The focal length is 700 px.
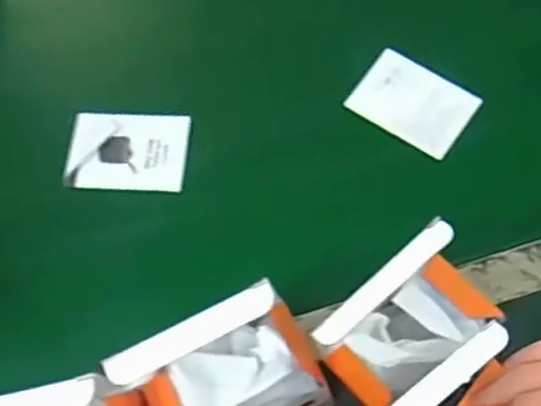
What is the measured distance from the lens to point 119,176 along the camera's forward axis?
2.056ft

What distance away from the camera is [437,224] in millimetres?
373

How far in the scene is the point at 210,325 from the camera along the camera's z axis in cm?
37.6

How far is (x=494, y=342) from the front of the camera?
0.345 meters

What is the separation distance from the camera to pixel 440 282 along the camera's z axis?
16.68 inches

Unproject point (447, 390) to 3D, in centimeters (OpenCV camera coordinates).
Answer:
(9.1, 9.7, 34.5)

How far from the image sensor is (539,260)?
528 mm

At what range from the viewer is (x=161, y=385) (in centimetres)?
40.4

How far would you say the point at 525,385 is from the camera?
34.9 centimetres

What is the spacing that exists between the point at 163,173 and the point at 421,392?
0.348 m

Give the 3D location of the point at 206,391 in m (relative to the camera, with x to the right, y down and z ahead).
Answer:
(-0.035, 0.106, 0.391)

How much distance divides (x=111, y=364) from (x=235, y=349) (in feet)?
0.245

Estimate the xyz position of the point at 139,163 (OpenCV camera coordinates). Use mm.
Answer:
(-110, -33, 631)

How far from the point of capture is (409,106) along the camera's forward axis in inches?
24.38

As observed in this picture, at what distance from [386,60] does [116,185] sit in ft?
0.855
